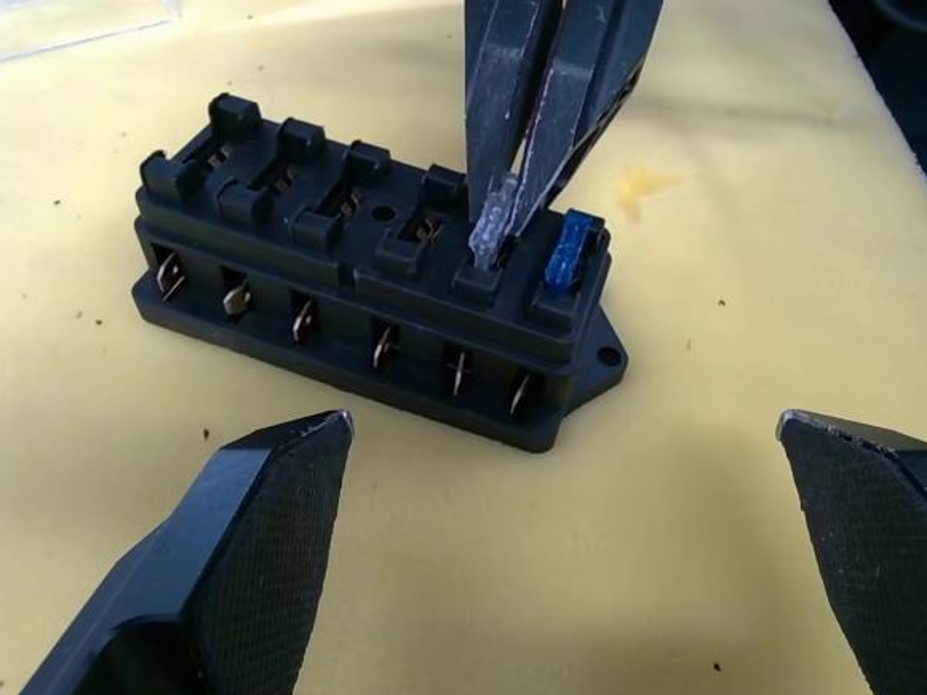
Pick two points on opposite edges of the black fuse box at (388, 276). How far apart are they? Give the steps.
True size ≈ 10.2 cm
Opposite edges: (138, 192), (626, 356)
Apparent size = √((626 - 138)² + (356 - 192)²) = 515 px
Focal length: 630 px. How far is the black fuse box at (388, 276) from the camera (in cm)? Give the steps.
Depth = focal length · true size / apparent size = 630 · 10.2 / 515 = 12.5 cm
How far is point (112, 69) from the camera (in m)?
0.188
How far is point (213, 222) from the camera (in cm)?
11.8
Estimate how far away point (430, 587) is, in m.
0.108
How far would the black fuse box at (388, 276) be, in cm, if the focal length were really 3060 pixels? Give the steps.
Depth = focal length · true size / apparent size = 3060 · 10.2 / 515 = 60.6 cm
